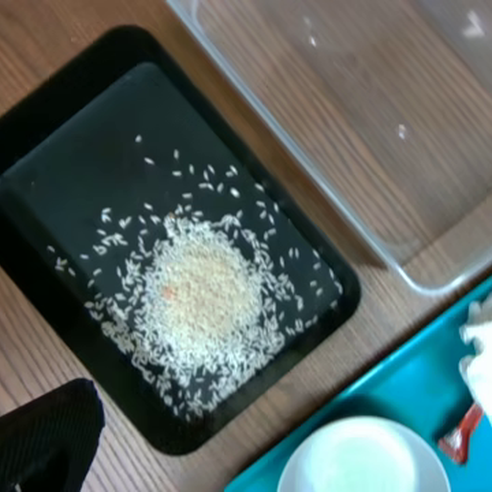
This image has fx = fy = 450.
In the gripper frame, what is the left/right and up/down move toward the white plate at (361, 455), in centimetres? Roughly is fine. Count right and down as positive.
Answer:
(4, 22)
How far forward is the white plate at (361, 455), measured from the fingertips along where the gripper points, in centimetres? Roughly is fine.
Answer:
17
